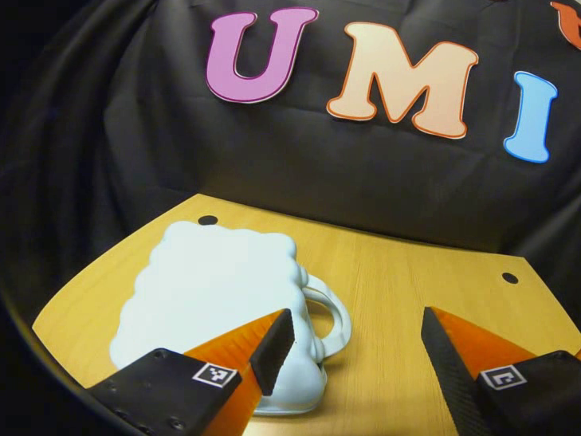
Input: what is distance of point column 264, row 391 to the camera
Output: approx. 9.0cm
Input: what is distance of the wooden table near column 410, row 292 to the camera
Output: approx. 46.3cm
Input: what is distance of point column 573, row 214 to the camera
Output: approx. 44.0cm
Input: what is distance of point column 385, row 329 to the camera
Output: approx. 38.0cm
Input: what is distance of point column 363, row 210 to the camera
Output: approx. 64.2cm
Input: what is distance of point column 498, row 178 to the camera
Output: approx. 49.0cm
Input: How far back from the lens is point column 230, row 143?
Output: approx. 65.0cm
